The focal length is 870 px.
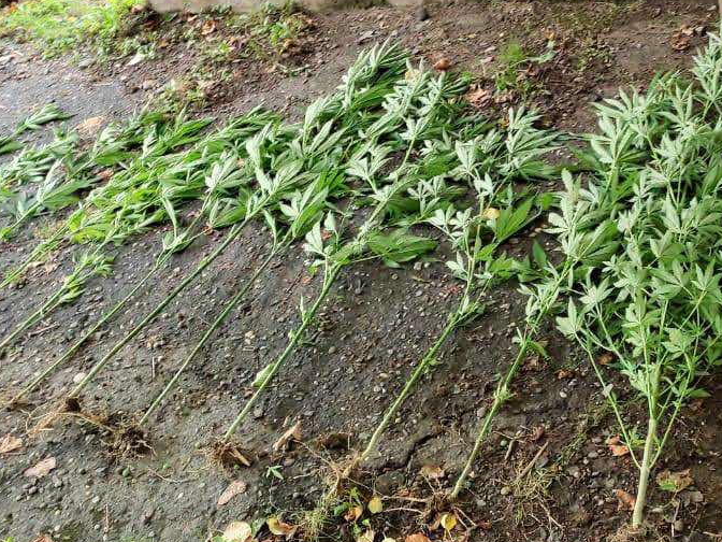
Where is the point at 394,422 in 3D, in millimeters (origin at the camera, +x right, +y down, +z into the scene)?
(112, 468, 2774)

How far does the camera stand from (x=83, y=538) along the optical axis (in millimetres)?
2778

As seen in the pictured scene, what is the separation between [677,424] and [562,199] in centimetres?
95

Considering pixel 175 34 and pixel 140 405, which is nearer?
pixel 140 405

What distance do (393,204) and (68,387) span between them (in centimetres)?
136

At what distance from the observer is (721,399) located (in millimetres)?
2439

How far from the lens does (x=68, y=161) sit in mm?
4597

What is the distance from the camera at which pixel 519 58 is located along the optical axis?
409cm

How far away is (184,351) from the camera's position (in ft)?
10.9

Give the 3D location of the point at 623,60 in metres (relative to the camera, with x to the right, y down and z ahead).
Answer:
(1.21, -0.97, 3.87)

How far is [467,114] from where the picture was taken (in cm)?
391

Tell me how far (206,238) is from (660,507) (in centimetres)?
226

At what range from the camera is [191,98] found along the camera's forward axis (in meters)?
4.86

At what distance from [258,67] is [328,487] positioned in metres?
2.98

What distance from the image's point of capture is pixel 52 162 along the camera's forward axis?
4698 mm

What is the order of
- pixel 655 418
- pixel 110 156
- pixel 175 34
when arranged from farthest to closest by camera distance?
pixel 175 34 > pixel 110 156 > pixel 655 418

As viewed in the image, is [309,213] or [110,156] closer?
[309,213]

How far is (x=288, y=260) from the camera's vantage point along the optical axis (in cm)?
353

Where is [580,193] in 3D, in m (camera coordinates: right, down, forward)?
(0.79, -0.28, 3.05)

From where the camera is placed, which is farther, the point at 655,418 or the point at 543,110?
the point at 543,110

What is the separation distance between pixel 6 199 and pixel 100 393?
1.67 m

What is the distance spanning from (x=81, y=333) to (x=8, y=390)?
1.08ft

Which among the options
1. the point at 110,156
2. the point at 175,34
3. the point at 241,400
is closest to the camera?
the point at 241,400
